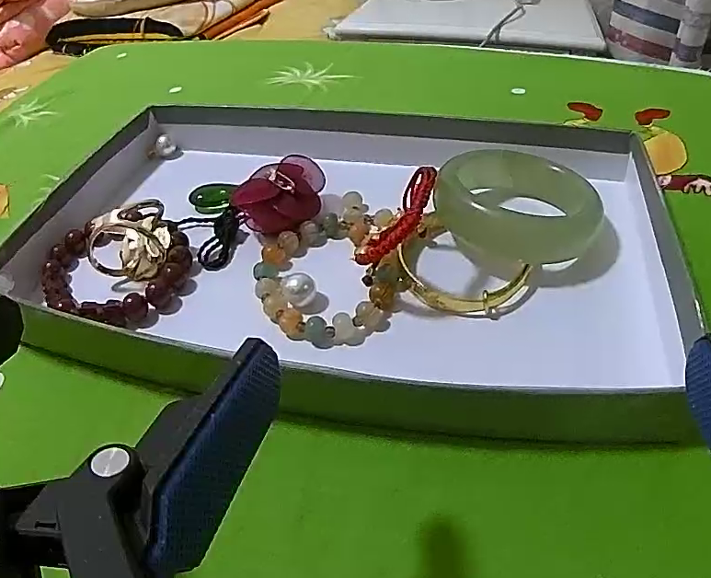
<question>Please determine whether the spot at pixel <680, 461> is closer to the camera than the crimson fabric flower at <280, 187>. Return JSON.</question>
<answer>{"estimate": true}</answer>
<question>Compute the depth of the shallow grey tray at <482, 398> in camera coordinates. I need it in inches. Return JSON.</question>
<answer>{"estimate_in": 7}</answer>
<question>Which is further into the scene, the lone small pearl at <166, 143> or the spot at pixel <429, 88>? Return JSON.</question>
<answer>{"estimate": "spot at pixel <429, 88>"}</answer>
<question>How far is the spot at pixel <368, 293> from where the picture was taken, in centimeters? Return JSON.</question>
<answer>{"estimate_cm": 24}</answer>
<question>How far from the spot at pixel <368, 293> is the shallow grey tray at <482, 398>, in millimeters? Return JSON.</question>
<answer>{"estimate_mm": 86}</answer>
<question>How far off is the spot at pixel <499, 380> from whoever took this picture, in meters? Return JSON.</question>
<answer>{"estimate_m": 0.20}</answer>
